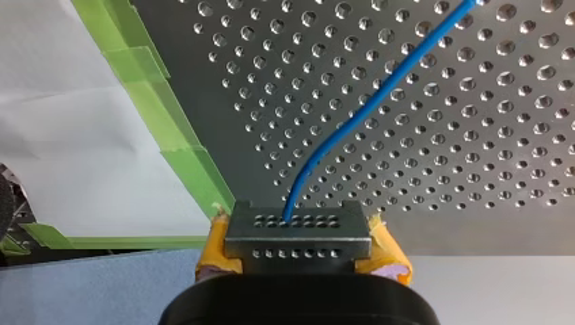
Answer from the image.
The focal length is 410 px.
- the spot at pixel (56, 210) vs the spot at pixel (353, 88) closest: spot at pixel (353, 88)
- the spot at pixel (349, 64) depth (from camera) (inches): 9.9
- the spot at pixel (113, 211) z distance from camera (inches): 17.8
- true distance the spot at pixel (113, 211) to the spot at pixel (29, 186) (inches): 4.2
